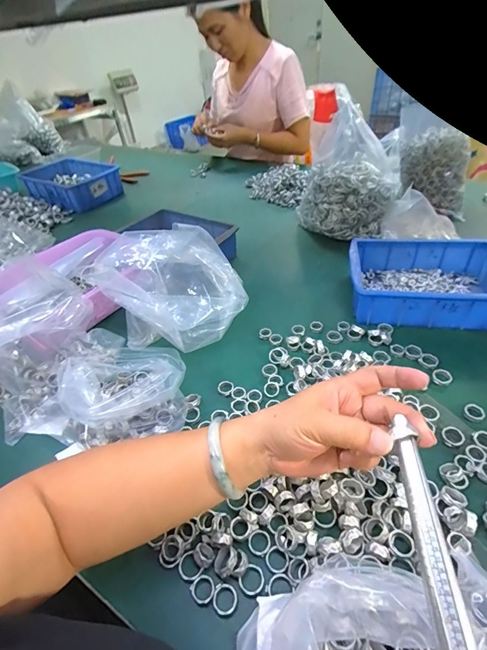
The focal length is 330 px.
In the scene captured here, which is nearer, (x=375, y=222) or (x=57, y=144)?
(x=375, y=222)

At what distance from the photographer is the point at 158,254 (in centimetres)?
52.7

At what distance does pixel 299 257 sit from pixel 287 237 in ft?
0.34

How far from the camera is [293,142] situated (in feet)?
3.84

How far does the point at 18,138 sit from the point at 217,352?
1.59 metres

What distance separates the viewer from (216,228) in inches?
29.73

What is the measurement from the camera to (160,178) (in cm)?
117.9

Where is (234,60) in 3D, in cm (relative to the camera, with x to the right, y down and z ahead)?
(-3.1, -85.8, 108.4)

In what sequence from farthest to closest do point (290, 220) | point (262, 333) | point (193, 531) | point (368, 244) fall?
1. point (290, 220)
2. point (368, 244)
3. point (262, 333)
4. point (193, 531)

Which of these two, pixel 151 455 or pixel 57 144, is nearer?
pixel 151 455

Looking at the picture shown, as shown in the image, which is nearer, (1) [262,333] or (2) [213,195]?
(1) [262,333]

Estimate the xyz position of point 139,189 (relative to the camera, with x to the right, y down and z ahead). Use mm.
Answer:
(-350, -453, 1120)

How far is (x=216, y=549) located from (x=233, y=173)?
114.3cm

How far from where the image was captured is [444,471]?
1.178 ft

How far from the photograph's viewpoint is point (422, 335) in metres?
0.52

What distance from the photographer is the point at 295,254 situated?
0.75 meters

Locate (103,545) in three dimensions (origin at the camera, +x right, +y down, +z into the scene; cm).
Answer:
(-11.2, 17.7, 26.8)

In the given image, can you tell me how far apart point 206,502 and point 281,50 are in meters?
1.31

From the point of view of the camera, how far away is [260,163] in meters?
1.21

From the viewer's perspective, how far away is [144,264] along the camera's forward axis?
1.699 ft

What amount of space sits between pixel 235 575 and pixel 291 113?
1.22 metres

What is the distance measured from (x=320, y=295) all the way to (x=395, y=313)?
13.9 cm

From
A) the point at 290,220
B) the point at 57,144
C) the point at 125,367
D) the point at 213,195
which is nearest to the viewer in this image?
the point at 125,367
